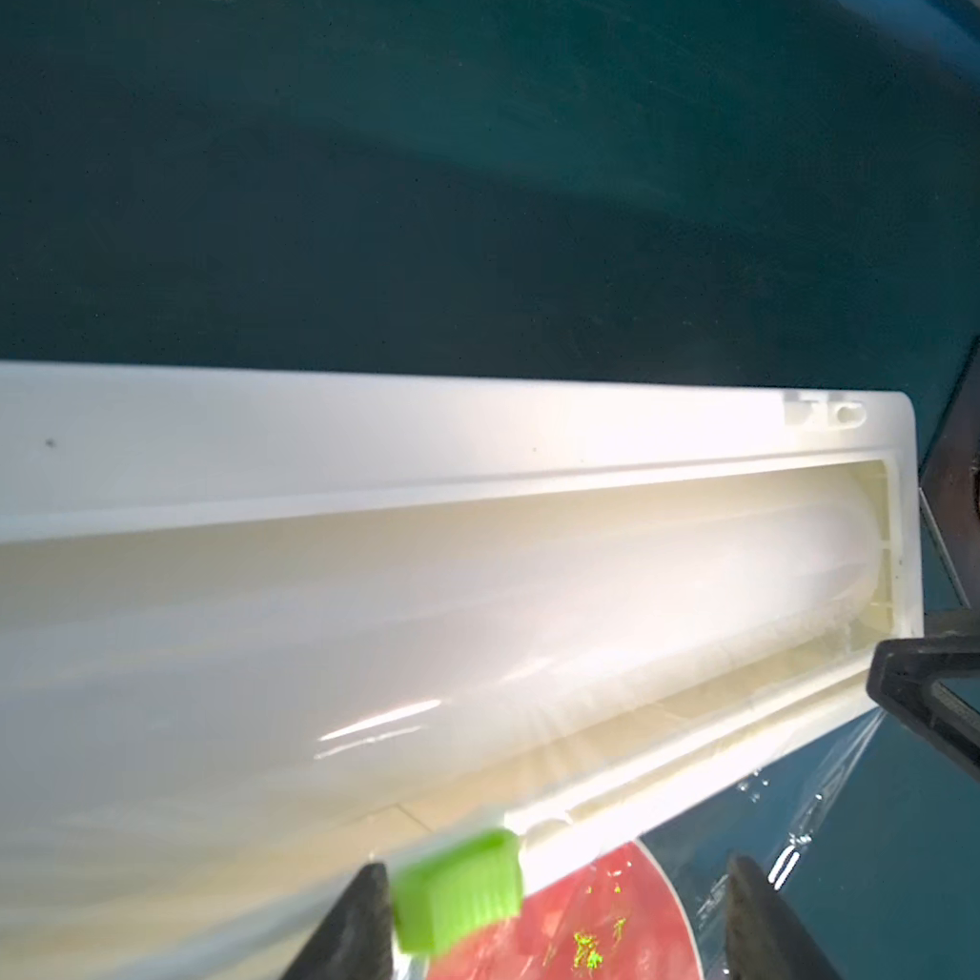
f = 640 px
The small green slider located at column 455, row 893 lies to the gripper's left.
